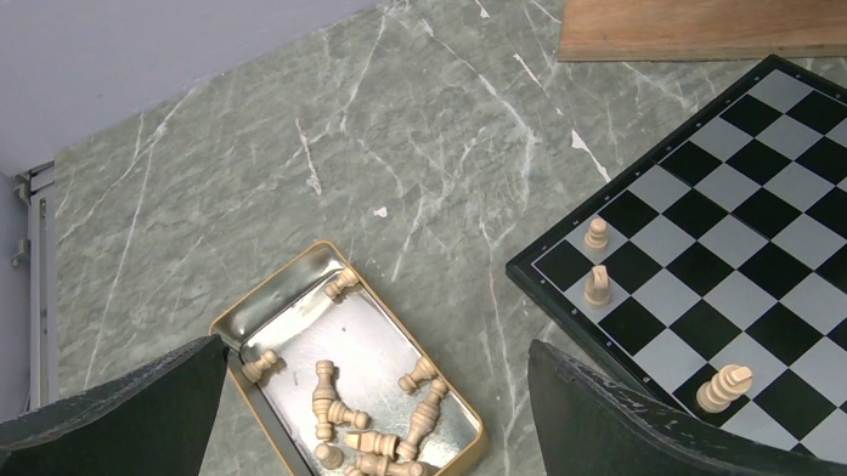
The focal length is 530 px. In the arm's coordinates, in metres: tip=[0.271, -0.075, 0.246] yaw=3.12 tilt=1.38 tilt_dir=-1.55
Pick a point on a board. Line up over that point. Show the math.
Board: at (756, 256)
Where the gripper would land: (456, 467)
Gap right in the image ~ 0.208 m
Gap up in the image ~ 0.134 m
Image right, in the arm's axes = (cos(yaw), sin(yaw)) = (cos(3.12), sin(3.12)) = (-1.000, 0.022)
Image up, in the arm's axes = (-sin(yaw), cos(yaw)) = (-0.022, -1.000)
Move = gap right * image right + gap up * image up = 0.208 * (-1.000, 0.022) + 0.134 * (-0.022, -1.000) = (-0.211, -0.129) m
Goal = tip + move = (0.271, -0.075) + (-0.211, -0.129) = (0.060, -0.204) m
Distance to move = sqrt((-0.211)**2 + (-0.129)**2) = 0.247 m
Lined up before the move (within 0.02 m)? 0.247 >= 0.02, so no
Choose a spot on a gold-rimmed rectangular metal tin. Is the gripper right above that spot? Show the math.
Gold-rimmed rectangular metal tin: at (288, 319)
Where the gripper would land: (456, 467)
Gap right in the image ~ -0.136 m
Gap up in the image ~ 0.125 m
Image right, in the arm's axes = (cos(yaw), sin(yaw)) = (cos(3.12), sin(3.12)) = (-1.000, 0.022)
Image up, in the arm's axes = (-sin(yaw), cos(yaw)) = (-0.022, -1.000)
Move = gap right * image right + gap up * image up = -0.136 * (-1.000, 0.022) + 0.125 * (-0.022, -1.000) = (0.133, -0.128) m
Goal = tip + move = (0.271, -0.075) + (0.133, -0.128) = (0.404, -0.203) m
Distance to move = sqrt(0.133**2 + (-0.128)**2) = 0.185 m
Lined up (within 0.02 m)? 0.185 >= 0.02, so no
